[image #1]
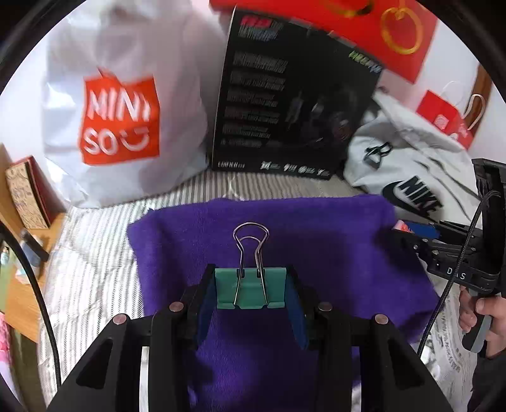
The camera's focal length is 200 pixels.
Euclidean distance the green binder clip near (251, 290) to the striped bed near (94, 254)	19.2 centimetres.
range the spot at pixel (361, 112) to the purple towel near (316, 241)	20.3 centimetres.
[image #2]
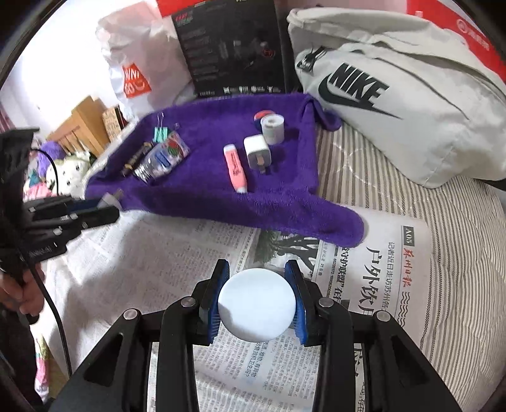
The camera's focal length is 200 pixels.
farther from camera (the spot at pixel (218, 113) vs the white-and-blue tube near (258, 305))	The spot at pixel (218, 113).
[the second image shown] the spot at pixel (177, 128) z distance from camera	31.8 centimetres.
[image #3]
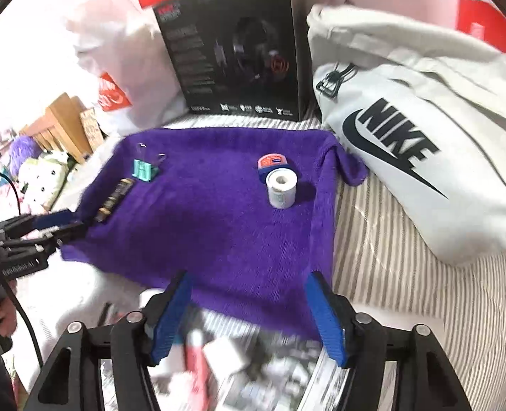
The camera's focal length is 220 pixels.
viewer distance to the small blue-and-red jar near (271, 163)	24.2 centimetres.
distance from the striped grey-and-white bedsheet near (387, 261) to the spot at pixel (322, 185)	10.1 centimetres.
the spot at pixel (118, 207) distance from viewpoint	27.1 centimetres.
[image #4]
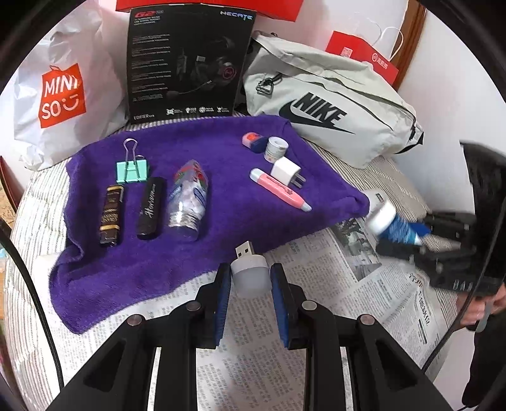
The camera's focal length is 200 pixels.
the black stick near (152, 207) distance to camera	18.3 centimetres.
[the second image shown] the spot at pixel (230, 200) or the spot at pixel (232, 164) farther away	The spot at pixel (232, 164).
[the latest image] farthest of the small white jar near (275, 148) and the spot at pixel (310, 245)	The small white jar near (275, 148).
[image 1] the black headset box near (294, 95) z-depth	20.1 centimetres.
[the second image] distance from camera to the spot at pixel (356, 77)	17.9 centimetres.
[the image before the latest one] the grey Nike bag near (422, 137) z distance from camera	14.3 centimetres.
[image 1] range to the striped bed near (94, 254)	17.1 centimetres.
